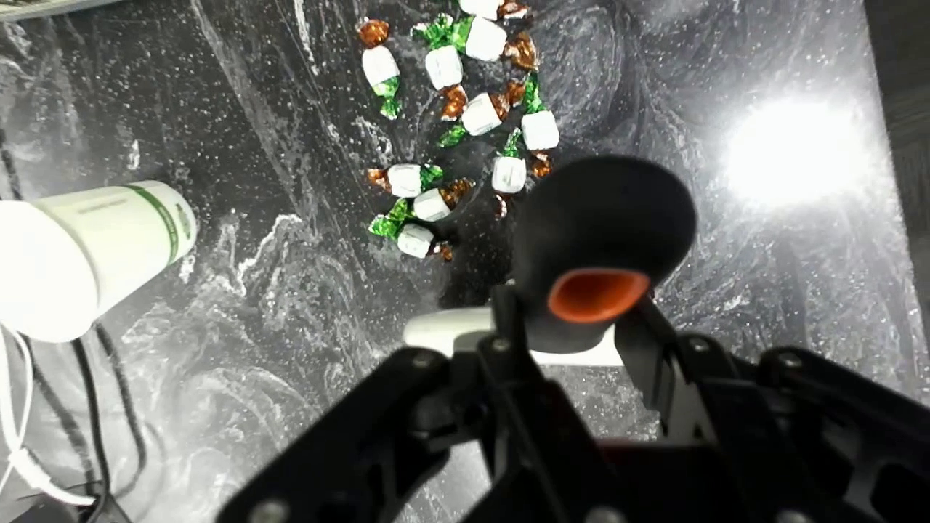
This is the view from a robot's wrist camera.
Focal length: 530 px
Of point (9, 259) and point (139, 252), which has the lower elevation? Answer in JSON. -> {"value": "point (139, 252)"}
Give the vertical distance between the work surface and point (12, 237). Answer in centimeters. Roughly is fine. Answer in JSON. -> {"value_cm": 11}
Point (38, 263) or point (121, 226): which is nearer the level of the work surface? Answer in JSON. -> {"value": "point (121, 226)"}
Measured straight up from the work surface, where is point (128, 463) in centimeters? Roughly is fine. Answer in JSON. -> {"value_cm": 0}
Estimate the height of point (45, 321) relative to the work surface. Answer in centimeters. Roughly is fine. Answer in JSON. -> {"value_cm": 11}
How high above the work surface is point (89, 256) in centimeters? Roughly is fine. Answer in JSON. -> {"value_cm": 10}
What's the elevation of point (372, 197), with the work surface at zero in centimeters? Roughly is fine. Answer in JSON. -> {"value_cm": 0}
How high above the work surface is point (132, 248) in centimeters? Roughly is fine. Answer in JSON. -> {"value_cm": 7}
